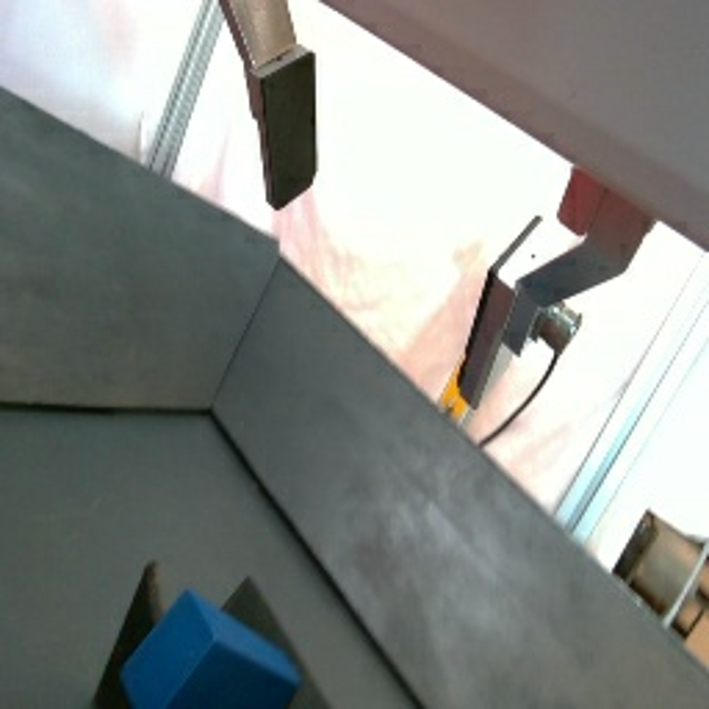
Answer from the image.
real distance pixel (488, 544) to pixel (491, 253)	30 centimeters
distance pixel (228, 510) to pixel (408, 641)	19 centimeters
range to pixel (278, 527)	45 centimeters
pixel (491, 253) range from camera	59 centimeters
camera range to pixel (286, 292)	63 centimeters
